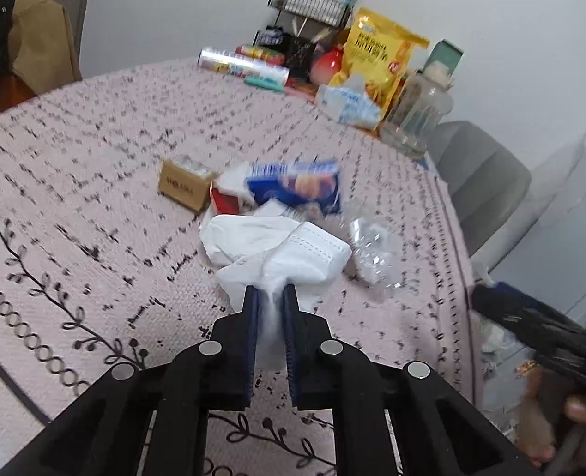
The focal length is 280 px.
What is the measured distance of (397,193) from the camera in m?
0.423

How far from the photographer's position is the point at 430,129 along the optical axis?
1.838 ft

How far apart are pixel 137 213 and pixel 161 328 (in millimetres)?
102

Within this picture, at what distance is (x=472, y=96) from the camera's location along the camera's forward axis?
804 millimetres

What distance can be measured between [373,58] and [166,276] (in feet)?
2.392

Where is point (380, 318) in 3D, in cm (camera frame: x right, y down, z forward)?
(7.6, 6.9, 23.0)

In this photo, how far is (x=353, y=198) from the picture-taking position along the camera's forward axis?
0.350 metres

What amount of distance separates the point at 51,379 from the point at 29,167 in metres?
0.204

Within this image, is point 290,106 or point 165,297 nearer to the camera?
point 165,297

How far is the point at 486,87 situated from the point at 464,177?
1.251ft

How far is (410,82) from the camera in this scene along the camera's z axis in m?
0.508

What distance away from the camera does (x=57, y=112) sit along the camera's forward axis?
24.4cm

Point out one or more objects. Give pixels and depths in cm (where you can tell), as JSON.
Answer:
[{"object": "white tissue", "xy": [277, 250]}, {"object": "blue wrapper", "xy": [293, 185], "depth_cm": 21.2}, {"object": "small box", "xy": [185, 178], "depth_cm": 21.4}]

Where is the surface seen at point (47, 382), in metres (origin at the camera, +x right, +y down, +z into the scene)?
(-0.130, 0.083, 0.096)

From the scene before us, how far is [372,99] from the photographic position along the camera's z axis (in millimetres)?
681

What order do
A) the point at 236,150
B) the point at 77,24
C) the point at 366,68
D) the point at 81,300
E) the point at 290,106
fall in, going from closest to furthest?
the point at 81,300 → the point at 236,150 → the point at 290,106 → the point at 366,68 → the point at 77,24

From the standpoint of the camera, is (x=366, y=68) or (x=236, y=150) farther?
(x=366, y=68)

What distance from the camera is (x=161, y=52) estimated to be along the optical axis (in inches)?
40.30
